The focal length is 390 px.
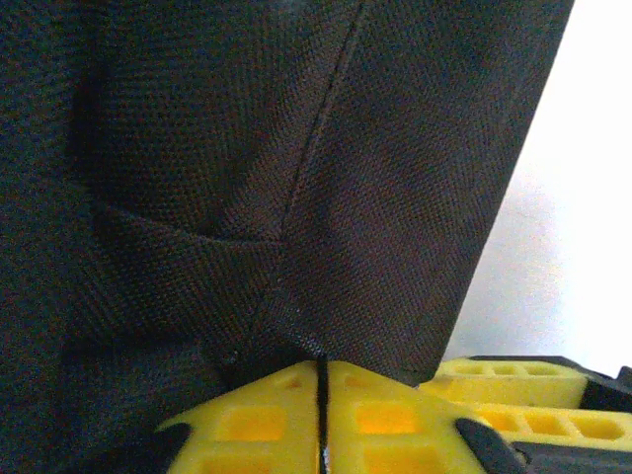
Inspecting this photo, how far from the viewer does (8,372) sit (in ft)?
0.158

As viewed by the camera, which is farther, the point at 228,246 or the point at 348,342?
the point at 348,342

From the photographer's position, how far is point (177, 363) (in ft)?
0.219

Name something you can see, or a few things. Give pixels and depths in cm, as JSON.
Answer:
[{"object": "black fabric", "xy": [296, 197], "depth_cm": 7.9}]

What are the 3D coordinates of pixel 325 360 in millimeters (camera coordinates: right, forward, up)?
(2, 88, -28)

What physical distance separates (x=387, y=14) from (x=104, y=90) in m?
0.058

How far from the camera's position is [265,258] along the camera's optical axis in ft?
0.253

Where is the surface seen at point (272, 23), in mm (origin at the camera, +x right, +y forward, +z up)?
(-7, 61, 34)

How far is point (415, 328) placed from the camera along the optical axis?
0.329 ft

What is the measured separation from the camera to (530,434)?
9.3cm

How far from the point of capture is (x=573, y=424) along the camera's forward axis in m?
0.096

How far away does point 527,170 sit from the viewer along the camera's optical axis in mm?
167

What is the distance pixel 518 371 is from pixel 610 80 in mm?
150

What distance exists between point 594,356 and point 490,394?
0.154 m

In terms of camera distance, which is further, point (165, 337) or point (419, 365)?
point (419, 365)

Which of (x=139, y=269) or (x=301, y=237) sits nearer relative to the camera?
(x=139, y=269)

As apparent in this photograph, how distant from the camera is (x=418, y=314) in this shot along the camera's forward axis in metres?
0.100

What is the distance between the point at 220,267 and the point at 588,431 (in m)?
0.099
